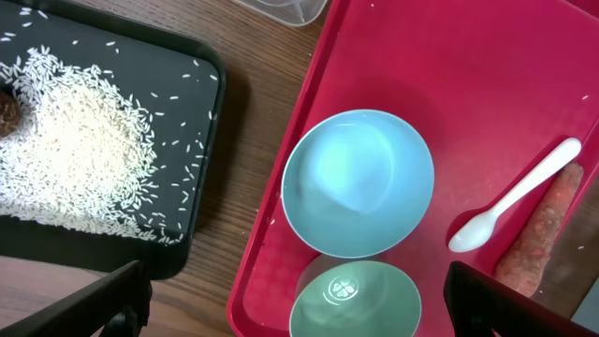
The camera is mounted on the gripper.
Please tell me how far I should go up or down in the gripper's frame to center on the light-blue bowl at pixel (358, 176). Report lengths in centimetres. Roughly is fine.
6 centimetres down

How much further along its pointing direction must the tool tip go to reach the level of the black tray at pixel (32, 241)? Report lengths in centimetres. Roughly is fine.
about 12 centimetres

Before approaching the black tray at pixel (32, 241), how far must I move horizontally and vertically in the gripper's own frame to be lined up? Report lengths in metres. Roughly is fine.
0.22 metres to the left and 0.09 metres down

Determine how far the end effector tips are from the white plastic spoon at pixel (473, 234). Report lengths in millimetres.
about 272 millimetres

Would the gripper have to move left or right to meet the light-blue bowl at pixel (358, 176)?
right

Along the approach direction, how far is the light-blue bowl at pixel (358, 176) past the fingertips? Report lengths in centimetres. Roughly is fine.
about 18 centimetres

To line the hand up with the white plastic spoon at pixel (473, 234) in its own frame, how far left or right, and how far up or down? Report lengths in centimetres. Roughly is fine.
17 centimetres to the right and 12 centimetres down

